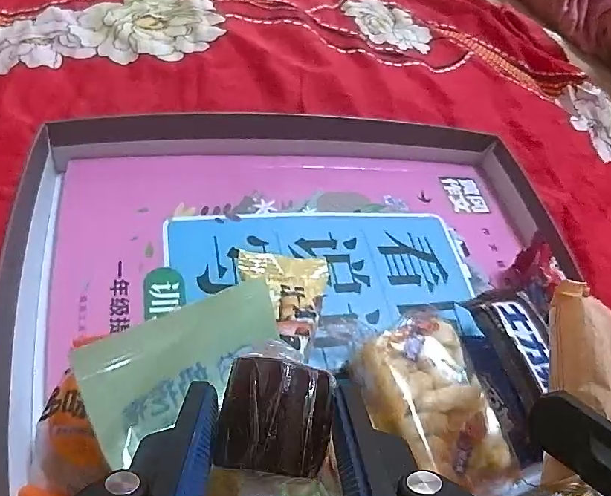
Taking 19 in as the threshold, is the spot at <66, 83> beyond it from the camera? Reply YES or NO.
NO

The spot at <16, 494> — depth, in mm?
Close to 128 mm.

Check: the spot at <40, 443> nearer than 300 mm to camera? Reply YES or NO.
YES

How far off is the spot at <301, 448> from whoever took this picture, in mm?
99 mm.

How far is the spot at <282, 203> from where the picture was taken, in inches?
Roughly 10.0 in from the viewpoint.

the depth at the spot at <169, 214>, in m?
About 0.233 m from the camera.

